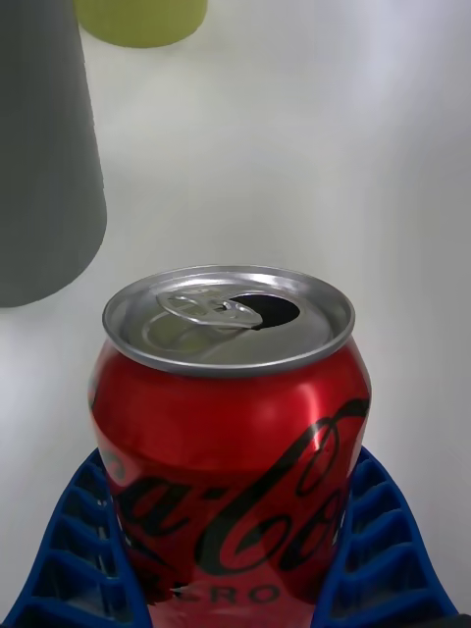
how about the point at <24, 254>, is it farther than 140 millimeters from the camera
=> yes
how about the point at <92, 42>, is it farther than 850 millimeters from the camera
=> no
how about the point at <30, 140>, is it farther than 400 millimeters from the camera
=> no
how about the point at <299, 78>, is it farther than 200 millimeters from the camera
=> yes
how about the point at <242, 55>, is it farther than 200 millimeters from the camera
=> yes
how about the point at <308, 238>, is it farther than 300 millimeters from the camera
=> yes
